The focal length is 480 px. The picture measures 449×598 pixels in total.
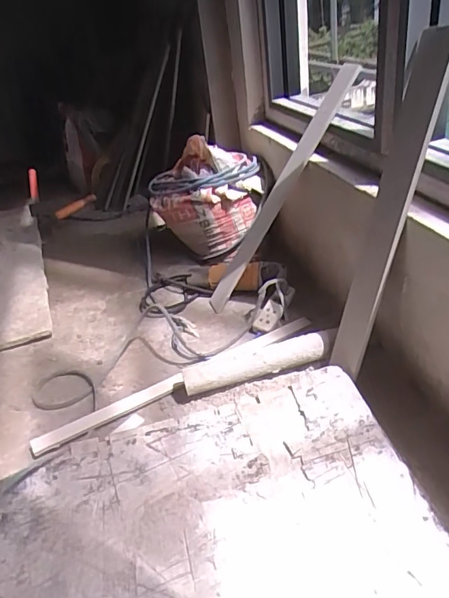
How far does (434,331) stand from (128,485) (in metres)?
0.518

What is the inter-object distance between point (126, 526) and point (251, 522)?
6.84 inches

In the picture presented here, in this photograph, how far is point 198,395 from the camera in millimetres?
874

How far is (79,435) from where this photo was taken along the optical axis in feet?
2.699

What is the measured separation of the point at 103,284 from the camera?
125.0 cm

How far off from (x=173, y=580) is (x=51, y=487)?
0.237 m

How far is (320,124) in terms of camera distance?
0.923 metres

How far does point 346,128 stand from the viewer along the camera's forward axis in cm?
90.2

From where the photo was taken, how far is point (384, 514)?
631 millimetres

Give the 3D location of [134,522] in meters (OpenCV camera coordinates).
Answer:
(-0.126, 0.313, 0.668)

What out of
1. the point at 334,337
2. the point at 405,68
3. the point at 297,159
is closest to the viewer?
the point at 405,68

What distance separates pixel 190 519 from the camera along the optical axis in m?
0.662

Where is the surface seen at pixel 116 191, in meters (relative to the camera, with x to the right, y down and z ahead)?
(-0.381, -0.381, 1.686)

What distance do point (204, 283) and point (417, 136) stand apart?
610 mm

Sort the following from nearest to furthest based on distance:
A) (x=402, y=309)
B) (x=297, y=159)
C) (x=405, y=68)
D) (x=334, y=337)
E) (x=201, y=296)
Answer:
(x=405, y=68) → (x=402, y=309) → (x=334, y=337) → (x=297, y=159) → (x=201, y=296)

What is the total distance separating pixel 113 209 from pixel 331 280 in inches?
37.70

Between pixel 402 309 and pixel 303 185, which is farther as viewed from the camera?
pixel 303 185

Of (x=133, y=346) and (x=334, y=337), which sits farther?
(x=133, y=346)

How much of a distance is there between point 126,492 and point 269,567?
23.2 centimetres

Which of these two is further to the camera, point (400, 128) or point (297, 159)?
point (297, 159)

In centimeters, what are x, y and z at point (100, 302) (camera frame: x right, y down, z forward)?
(-30.9, 0.9, 118.8)

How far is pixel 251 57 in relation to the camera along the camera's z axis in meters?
1.203

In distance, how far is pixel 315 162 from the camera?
0.965m
